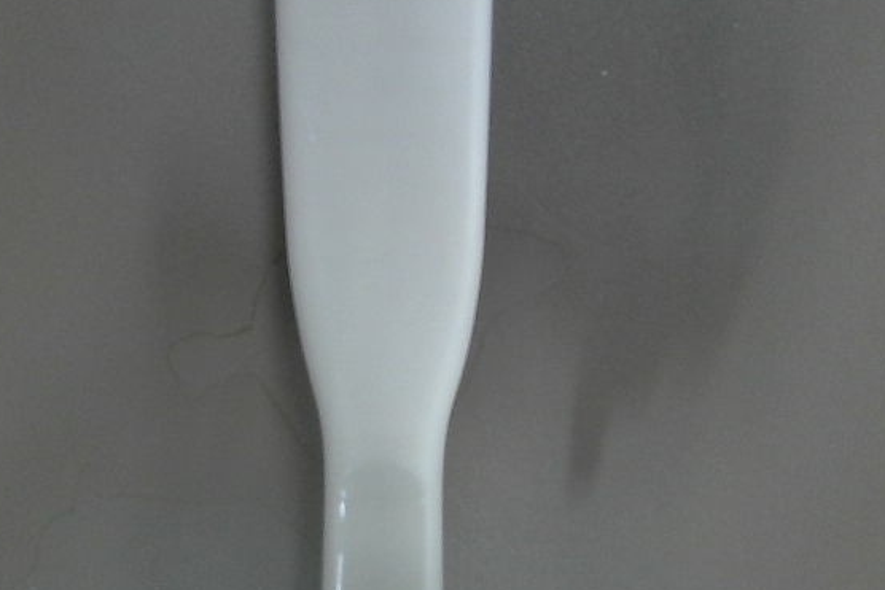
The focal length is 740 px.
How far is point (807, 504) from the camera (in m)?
0.207
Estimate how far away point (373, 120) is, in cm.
17.0
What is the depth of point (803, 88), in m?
0.185
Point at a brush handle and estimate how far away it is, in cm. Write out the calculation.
Pixel: (381, 16)
Endpoints: (298, 319), (471, 319)
Size in the image = 471 - 298 = 173 px
Physical size: about 4.2 cm
Distance from the camera = focal length * physical size / size in the image = 740 * 4.2 / 173 = 18.0 cm
